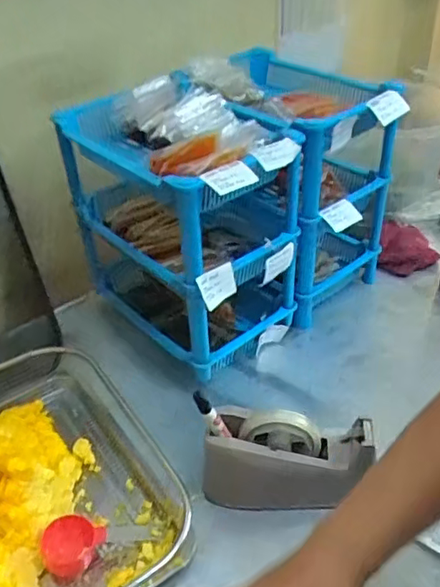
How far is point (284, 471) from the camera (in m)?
0.628
